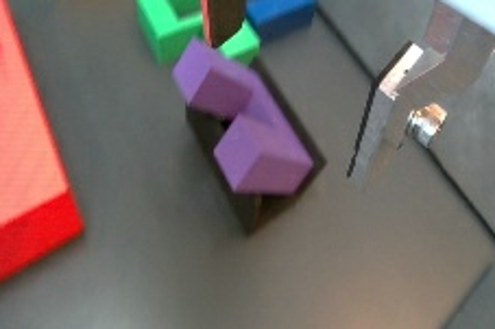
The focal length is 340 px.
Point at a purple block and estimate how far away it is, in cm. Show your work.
Position in the image: (212, 83)
Opposite edges: (180, 63), (244, 103)
Size in pixels = √((244 − 180)² + (103 − 63)²) = 75 px
Physical size ≈ 6.6 cm
Distance = focal length × physical size / size in pixels = 340 × 6.6 / 75 = 29.9 cm
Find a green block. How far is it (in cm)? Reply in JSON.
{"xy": [168, 14], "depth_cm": 38.0}
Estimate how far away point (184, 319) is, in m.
0.271
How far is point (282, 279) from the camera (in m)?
0.301
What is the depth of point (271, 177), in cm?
27.8
